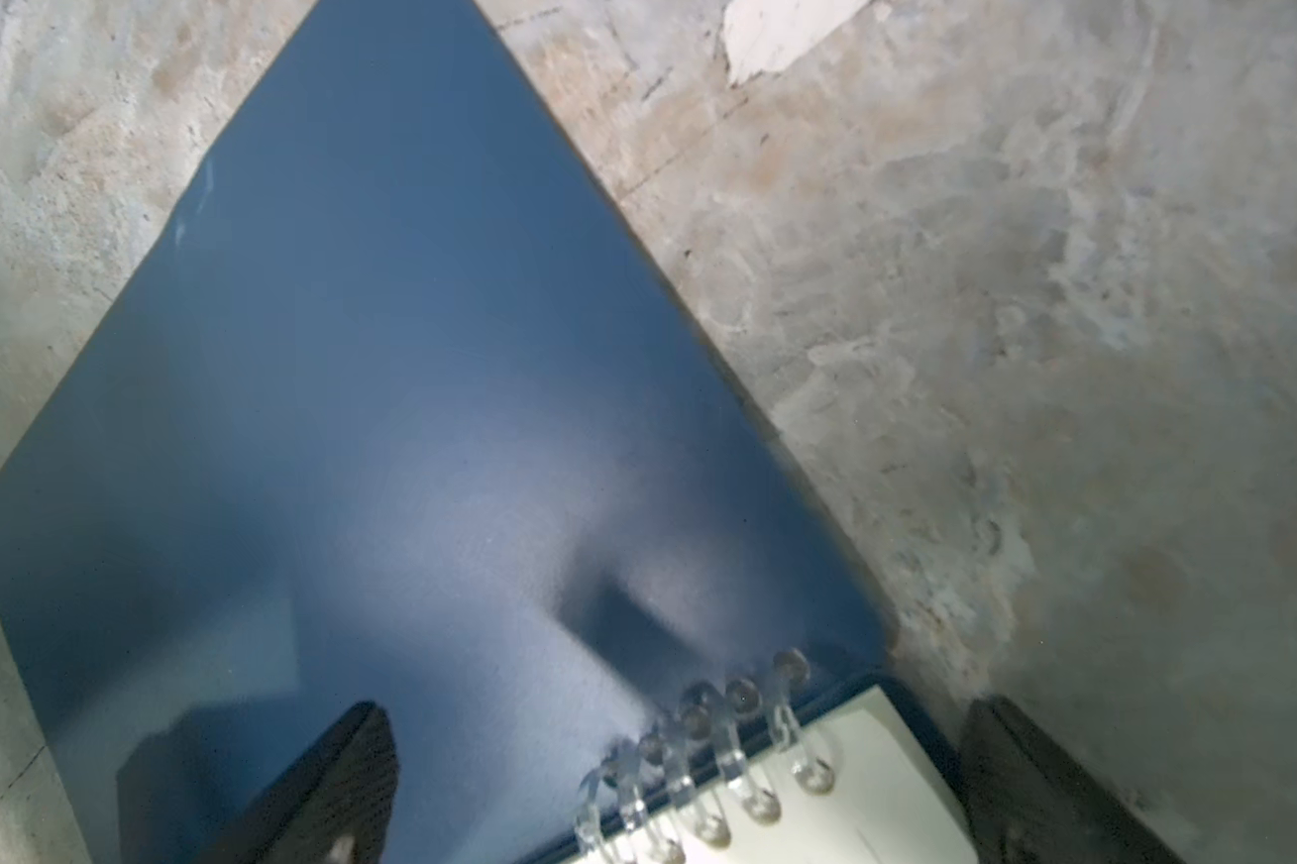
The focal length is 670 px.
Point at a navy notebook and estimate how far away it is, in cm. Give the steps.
Pixel: (389, 465)
Opposite edges: (159, 239), (556, 851)
Span in the image = √((556 - 159)² + (851 - 239)²) = 729 px
Physical span ≈ 14.7 cm
Distance = focal length · physical span / span in the image = 670 · 14.7 / 729 = 13.5 cm
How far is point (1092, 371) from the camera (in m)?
0.088
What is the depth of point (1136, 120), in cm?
8.5
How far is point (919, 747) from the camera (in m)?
0.098
